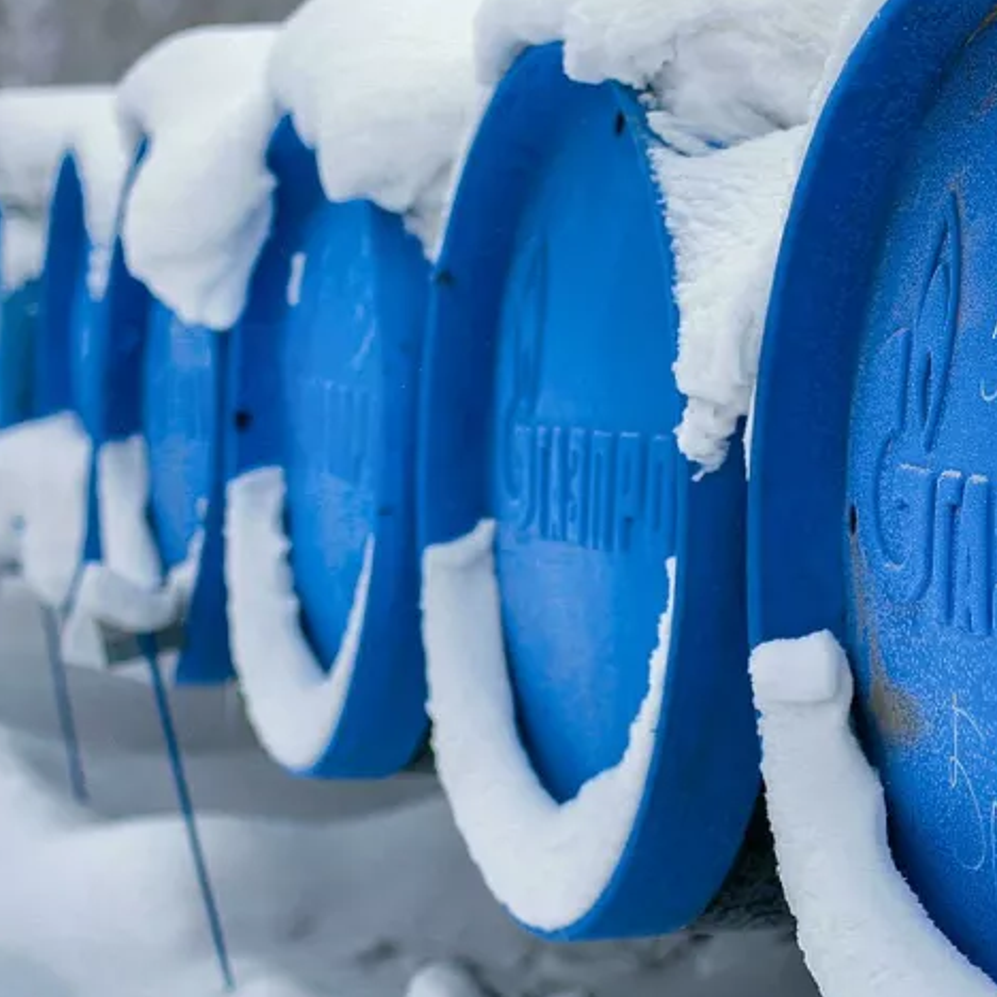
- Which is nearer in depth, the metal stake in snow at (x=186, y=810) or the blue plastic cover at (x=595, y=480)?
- the blue plastic cover
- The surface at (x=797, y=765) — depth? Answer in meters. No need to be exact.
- approximately 2.9 metres
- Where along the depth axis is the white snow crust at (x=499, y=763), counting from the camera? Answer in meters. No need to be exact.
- approximately 3.6 metres
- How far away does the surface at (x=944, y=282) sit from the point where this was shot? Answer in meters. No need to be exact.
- approximately 2.8 metres
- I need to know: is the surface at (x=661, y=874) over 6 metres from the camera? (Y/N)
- N
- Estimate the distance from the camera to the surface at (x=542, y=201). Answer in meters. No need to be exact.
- approximately 3.6 metres
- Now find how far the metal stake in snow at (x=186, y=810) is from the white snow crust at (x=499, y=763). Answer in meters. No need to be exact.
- approximately 0.8 metres
